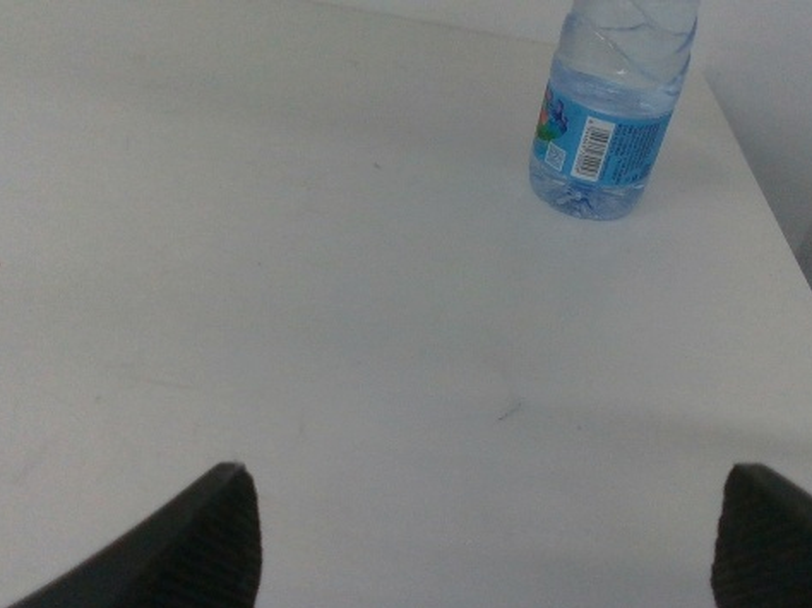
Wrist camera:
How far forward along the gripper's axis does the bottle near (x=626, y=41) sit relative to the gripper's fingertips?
29.6 cm
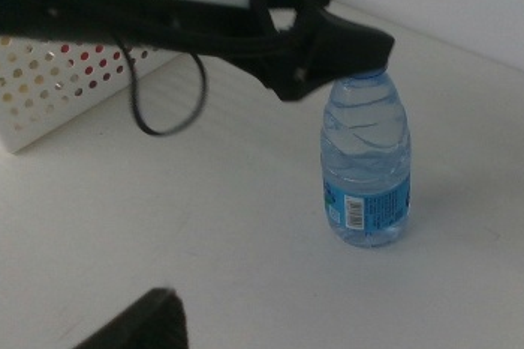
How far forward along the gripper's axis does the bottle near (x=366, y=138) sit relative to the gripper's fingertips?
31.9 cm
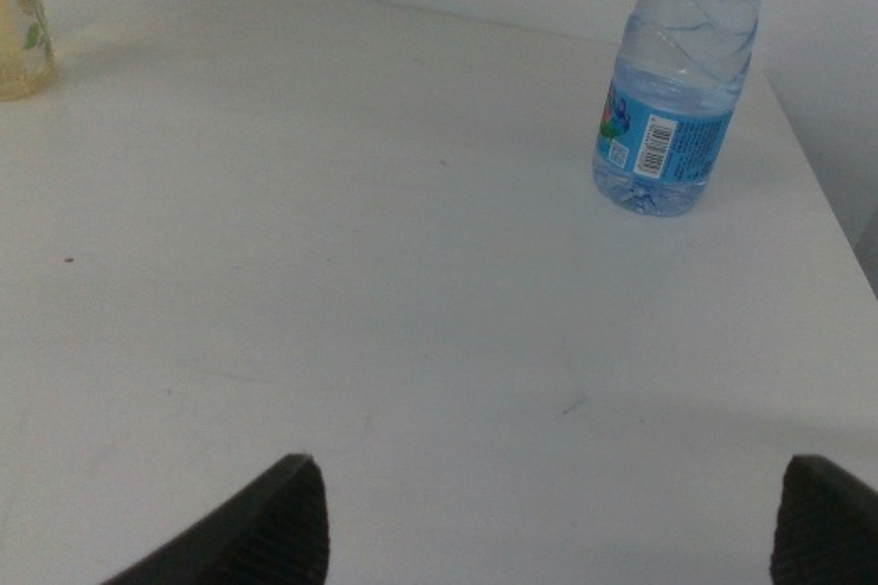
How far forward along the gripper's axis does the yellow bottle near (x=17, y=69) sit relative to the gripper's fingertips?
31.4 cm
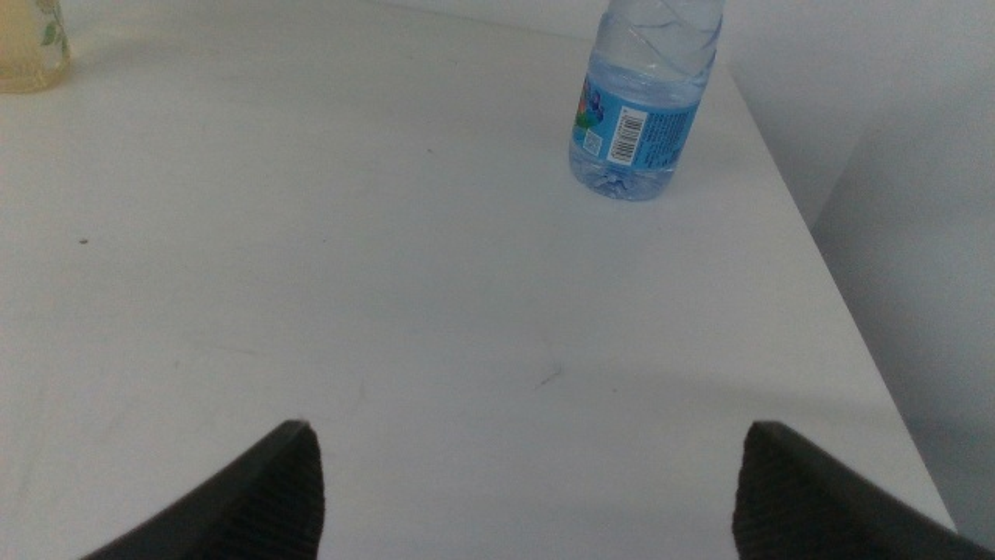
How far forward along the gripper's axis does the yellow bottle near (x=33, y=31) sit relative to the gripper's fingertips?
30.9 cm
